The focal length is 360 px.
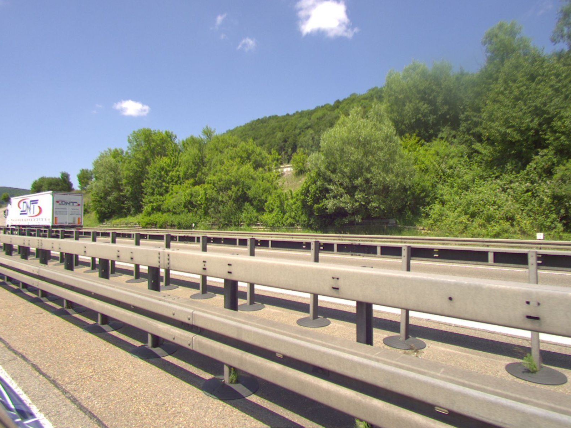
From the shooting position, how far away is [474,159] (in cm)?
2778

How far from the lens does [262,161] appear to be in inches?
1552

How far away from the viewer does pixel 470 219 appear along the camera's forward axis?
21775 millimetres

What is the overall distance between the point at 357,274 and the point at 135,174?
1861 inches

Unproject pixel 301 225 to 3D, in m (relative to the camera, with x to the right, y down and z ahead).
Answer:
(1.30, 0.90, 29.02)

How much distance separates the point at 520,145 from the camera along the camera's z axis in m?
22.6

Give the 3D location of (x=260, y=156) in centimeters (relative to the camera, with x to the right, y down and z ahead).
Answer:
(-279, -616, 3913)

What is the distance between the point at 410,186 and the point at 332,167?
5839 millimetres

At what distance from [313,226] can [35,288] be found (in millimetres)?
21374

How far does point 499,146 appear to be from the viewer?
74.3ft

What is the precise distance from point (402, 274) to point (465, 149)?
21545mm

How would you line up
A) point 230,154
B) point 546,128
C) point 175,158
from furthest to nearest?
point 175,158 → point 230,154 → point 546,128

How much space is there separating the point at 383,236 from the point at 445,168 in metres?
7.58

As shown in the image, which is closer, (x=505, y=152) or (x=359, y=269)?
(x=359, y=269)

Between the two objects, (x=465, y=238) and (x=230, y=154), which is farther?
(x=230, y=154)

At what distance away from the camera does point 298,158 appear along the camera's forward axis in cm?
4418

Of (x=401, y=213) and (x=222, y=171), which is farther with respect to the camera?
(x=222, y=171)

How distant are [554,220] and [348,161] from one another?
39.9ft

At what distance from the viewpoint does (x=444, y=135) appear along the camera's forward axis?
96.4ft

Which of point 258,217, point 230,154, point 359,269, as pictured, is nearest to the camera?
point 359,269

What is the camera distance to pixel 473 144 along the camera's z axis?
2700 centimetres

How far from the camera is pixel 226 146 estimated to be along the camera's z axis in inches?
1794

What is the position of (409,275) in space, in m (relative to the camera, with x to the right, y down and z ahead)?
(3.55, 1.71, 10.23)
